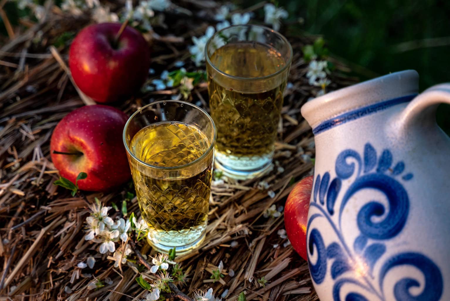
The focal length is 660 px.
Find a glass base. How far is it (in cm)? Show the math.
Location: (177, 247)
Opposite edges: (151, 247), (201, 244)
Apparent size = √((201 − 151)² + (247 − 244)²) = 50 px
Physical size ≈ 4.4 cm
Depth = focal length × physical size / apparent size = 660 × 4.4 / 50 = 58.1 cm
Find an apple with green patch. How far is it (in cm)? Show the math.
Location: (91, 148)
Opposite edges: (84, 106), (99, 190)
Apparent size = √((99 − 84)² + (190 − 106)²) = 85 px
Physical size ≈ 7.8 cm
Depth = focal length × physical size / apparent size = 660 × 7.8 / 85 = 60.6 cm
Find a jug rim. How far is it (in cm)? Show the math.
Location: (361, 96)
Opposite edges: (302, 115), (418, 78)
Apparent size = √((418 − 302)² + (115 − 78)²) = 122 px
Physical size ≈ 8.5 cm
Depth = focal length × physical size / apparent size = 660 × 8.5 / 122 = 46.0 cm
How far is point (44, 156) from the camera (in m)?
0.66
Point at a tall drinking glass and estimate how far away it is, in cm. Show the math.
Location: (247, 95)
Opposite edges: (243, 177), (250, 25)
Apparent size = √((250 − 243)² + (177 − 25)²) = 152 px
Physical size ≈ 14.2 cm
Depth = focal length × physical size / apparent size = 660 × 14.2 / 152 = 61.7 cm
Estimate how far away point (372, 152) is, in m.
0.45
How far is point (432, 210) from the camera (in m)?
0.44
